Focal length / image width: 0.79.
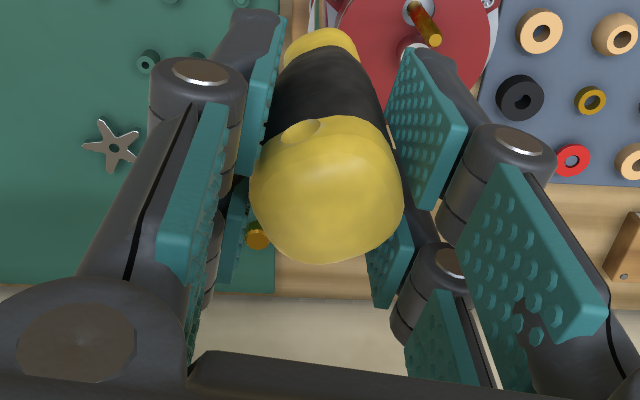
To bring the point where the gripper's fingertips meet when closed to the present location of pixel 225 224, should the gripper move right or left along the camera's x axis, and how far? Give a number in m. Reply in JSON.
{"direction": "left", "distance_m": 0.021}

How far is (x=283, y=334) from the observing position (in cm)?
51.3

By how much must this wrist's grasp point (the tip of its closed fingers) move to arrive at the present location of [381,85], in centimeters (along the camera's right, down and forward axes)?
(3.3, -5.2, 15.9)

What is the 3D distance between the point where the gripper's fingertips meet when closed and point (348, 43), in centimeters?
5.8

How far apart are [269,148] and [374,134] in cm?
2.2

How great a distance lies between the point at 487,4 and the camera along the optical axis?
28.5 centimetres

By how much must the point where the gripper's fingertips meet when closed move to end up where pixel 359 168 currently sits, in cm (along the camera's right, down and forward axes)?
(0.6, 0.7, -3.1)

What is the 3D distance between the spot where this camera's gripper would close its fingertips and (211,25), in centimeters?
29.5

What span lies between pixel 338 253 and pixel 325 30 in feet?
0.310

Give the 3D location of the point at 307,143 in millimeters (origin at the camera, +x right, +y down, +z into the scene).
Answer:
(-2, -11, 100)

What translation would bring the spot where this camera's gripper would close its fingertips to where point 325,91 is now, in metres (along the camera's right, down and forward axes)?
(0.000, -0.013, -0.010)

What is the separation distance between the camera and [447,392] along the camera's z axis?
0.155 feet

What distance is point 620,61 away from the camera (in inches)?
15.89

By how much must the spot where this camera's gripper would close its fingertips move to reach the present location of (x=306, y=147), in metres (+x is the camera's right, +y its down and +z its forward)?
(-0.004, 0.002, -0.029)

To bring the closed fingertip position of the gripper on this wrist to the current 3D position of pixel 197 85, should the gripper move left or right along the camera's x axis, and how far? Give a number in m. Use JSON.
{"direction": "left", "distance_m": 0.021}

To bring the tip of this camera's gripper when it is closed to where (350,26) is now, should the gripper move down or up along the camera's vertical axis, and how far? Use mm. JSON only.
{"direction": "up", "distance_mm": 79}

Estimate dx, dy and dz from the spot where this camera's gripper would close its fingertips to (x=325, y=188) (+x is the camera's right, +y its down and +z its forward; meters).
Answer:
(0.000, 0.010, -0.031)

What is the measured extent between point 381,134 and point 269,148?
24mm

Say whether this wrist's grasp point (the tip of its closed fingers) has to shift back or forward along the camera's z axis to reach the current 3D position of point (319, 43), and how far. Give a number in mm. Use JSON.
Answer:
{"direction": "forward", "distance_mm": 36}

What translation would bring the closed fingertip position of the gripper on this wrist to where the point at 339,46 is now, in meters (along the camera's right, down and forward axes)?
(0.005, -0.036, 0.032)
